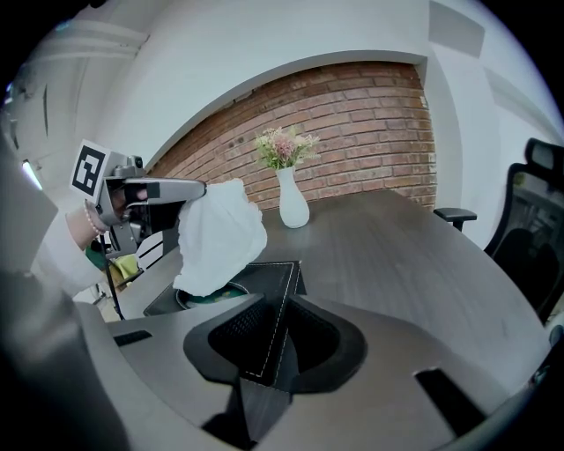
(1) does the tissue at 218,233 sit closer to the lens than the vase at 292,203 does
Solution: Yes.
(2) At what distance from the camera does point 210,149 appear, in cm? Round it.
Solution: 72 centimetres.
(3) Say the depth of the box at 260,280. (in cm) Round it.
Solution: 14 centimetres.
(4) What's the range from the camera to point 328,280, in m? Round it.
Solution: 0.23 metres.
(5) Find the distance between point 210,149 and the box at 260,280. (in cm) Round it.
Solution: 92 centimetres.
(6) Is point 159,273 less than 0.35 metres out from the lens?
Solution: No.
